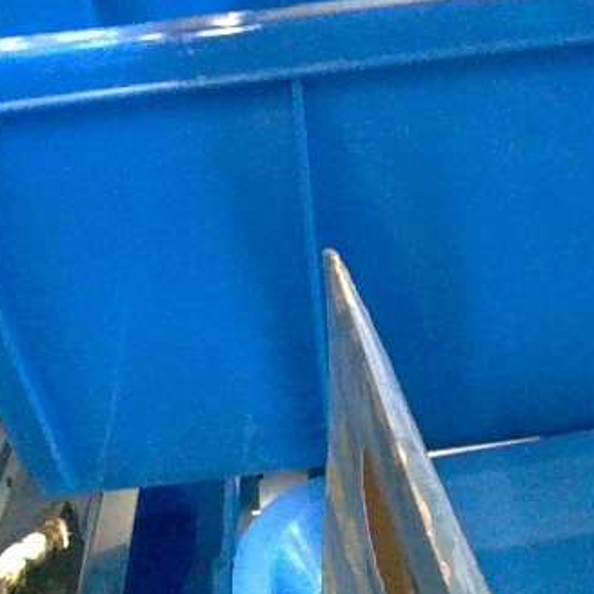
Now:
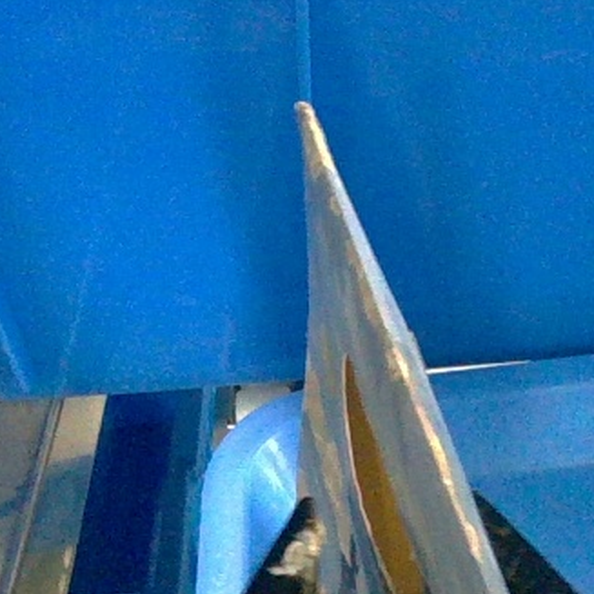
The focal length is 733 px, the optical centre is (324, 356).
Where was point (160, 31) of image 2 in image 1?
[190, 176]
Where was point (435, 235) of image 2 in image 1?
[438, 330]
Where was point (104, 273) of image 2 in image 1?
[142, 379]
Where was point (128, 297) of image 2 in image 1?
[163, 398]
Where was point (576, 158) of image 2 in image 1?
[560, 258]
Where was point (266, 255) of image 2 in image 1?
[287, 356]
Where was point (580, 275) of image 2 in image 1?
[574, 358]
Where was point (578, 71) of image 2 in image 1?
[554, 186]
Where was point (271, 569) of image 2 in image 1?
on the gripper
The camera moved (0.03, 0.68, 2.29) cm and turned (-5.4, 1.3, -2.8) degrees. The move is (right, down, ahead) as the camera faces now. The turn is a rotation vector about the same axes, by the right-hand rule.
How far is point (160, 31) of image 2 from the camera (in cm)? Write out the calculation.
In image 1: (190, 176)
Lens distortion: small
Without the rotation = (190, 176) rotated by (5.4, -1.3, 2.8) degrees = (180, 93)
Disparity in y = 93 - 31 = 62 px
Pixels from centre = 93 - 356 = -263 px
Depth = (focal length · move down - pixels from centre · move ahead) / disparity = (733 · 0.68 - (-263) · 2.29) / 62 = (498.44 - (-602.27)) / 62 = 1100.71 / 62 = 17.8 cm
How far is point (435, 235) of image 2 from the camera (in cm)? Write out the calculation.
In image 1: (438, 330)
Lens distortion: small
Without the rotation = (438, 330) rotated by (5.4, -1.3, 2.8) degrees = (425, 266)
Disparity in y = 266 - 235 = 31 px
Pixels from centre = 266 - 356 = -90 px
Depth = (focal length · move down - pixels from centre · move ahead) / disparity = (733 · 0.68 - (-90) · 2.29) / 31 = (498.44 - (-206.1)) / 31 = 704.54 / 31 = 22.7 cm
